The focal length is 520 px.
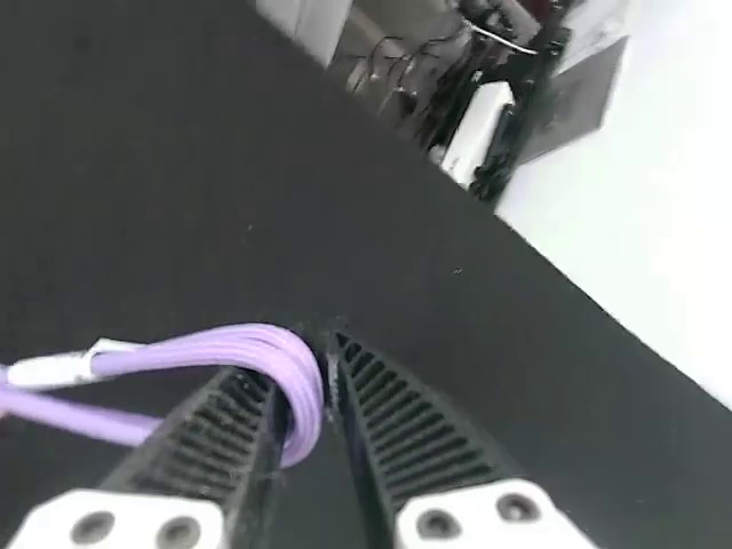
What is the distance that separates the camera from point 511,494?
0.255 feet

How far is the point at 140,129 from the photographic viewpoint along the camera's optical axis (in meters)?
0.268

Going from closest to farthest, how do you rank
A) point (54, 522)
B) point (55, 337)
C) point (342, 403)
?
point (54, 522) → point (342, 403) → point (55, 337)

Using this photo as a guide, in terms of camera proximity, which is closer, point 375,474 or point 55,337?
point 375,474

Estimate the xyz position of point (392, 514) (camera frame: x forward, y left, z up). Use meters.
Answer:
(0.080, -0.005, -0.038)

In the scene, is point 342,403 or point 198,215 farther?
point 198,215

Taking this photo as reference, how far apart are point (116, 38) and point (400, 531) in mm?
287

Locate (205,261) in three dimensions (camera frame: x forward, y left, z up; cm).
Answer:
(26.7, 7.9, 0.4)

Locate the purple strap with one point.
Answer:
(207, 349)

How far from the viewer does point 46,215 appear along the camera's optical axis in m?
0.239

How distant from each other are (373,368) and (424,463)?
0.029 metres

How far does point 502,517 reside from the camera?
0.247ft

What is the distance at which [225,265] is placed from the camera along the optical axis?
0.271 m

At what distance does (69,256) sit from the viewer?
0.784 feet

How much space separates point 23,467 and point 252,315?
0.379 feet

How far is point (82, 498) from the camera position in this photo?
0.076 metres

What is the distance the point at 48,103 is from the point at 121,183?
50 millimetres

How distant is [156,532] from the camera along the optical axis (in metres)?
0.071
